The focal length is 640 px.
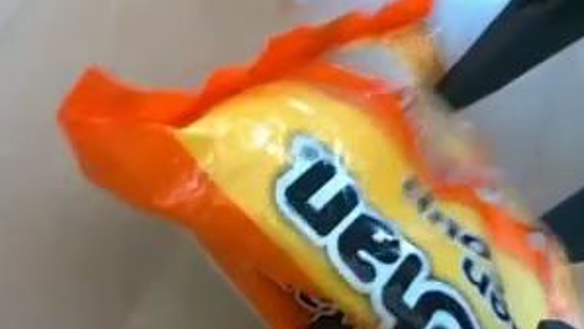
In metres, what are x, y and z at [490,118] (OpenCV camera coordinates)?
(0.063, -0.015, 0.197)

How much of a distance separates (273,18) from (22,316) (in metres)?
0.087

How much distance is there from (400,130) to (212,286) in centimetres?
5.1

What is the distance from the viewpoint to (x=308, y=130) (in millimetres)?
108

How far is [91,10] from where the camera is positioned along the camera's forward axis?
13.5 cm

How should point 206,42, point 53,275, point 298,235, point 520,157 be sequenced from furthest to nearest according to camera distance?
point 520,157 → point 206,42 → point 53,275 → point 298,235

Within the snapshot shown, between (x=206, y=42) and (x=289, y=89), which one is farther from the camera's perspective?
(x=206, y=42)

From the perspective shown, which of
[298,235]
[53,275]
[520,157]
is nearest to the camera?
[298,235]

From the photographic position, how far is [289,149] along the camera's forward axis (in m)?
0.104

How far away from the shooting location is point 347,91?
0.396ft

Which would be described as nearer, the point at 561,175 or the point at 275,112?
the point at 275,112

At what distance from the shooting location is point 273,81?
4.67 inches

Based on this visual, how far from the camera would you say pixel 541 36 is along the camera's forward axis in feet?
0.520

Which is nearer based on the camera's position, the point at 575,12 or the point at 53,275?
the point at 53,275

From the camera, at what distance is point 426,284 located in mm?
103

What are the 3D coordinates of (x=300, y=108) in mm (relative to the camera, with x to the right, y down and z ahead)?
(2, -9, 110)

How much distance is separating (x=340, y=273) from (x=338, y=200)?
0.041 ft

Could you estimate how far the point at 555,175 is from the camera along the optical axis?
210mm

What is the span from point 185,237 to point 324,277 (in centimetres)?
4.5

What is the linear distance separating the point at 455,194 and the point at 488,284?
0.065 ft

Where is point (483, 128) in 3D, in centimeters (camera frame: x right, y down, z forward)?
(5.9, -1.1, 19.3)

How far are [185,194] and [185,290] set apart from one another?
40 mm

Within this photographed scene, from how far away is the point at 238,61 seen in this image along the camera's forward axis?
0.151m
